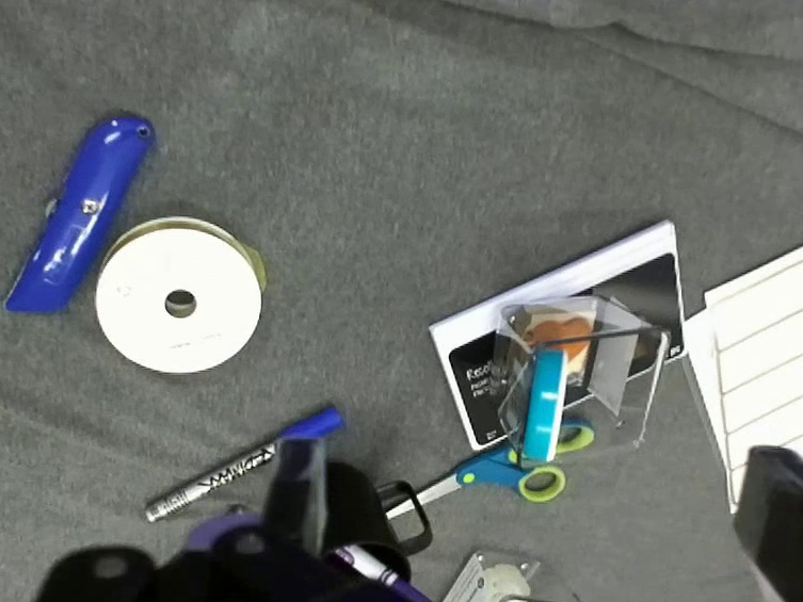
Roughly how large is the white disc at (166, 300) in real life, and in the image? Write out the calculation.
True span ≈ 10.1 cm
Edge pixels: (96, 300), (260, 300)
Span in the image = 260 − 96 = 164 px
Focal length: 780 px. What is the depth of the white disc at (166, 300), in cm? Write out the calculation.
Depth = focal length × true span / span in the image = 780 × 10.1 / 164 = 48.0 cm
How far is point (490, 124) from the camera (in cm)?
51.5
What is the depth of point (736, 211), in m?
0.610
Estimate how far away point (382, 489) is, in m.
0.650
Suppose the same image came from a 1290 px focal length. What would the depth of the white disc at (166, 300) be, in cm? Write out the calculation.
Depth = focal length × true span / span in the image = 1290 × 10.1 / 164 = 79.4 cm
